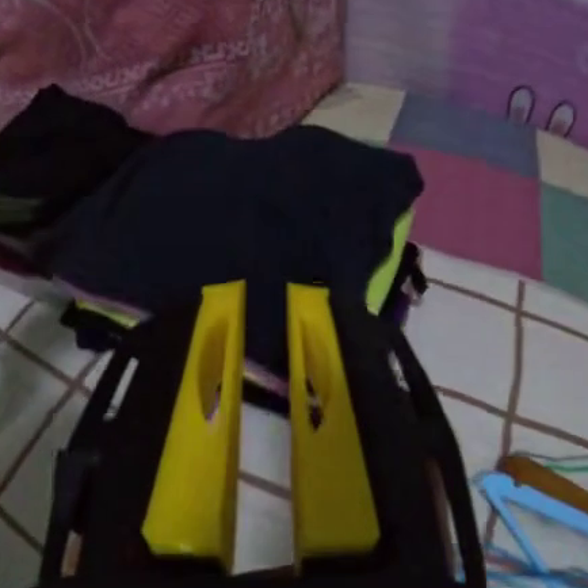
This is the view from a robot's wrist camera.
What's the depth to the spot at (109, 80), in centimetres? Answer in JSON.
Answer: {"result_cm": 70.4}
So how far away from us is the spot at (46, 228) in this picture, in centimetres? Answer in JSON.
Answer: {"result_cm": 46.7}
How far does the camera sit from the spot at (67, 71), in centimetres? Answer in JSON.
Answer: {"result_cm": 71.1}
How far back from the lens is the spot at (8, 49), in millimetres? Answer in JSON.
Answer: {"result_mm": 680}
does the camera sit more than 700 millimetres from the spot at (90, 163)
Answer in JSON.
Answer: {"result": false}
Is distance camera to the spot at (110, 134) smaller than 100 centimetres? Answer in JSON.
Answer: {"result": true}
